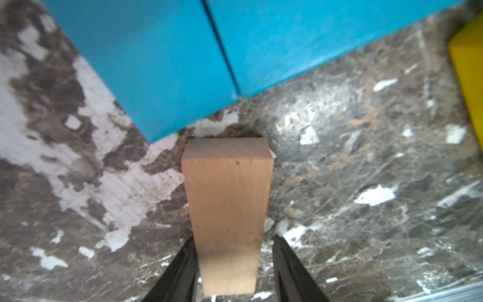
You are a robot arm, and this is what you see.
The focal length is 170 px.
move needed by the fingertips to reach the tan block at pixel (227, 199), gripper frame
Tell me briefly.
0 centimetres left, 4 centimetres up and 1 centimetre back, gripper frame.
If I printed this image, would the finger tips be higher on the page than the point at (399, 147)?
No.
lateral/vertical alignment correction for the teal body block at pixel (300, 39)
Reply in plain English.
1 centimetre right and 9 centimetres up to line up with the teal body block at pixel (300, 39).
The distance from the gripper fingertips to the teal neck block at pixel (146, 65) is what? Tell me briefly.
My estimate: 9 centimetres.
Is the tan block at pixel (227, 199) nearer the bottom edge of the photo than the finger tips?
No.
